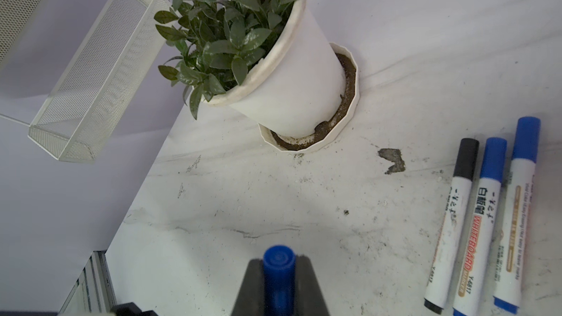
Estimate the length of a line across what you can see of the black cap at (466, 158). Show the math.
Real size ≈ 3.3 cm
Opposite edges: (463, 177), (471, 138)
Size in the image = sqrt((471 - 463)^2 + (177 - 138)^2) = 40 px
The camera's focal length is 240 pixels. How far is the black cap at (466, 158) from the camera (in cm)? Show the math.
Distance from the camera = focal length * real size / size in the image = 240 * 3.3 / 40 = 19.8 cm
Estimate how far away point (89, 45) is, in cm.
48.2
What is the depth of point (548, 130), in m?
0.190
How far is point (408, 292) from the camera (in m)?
0.207
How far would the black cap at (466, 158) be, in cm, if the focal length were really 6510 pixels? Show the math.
Distance from the camera = focal length * real size / size in the image = 6510 * 3.3 / 40 = 537.1 cm
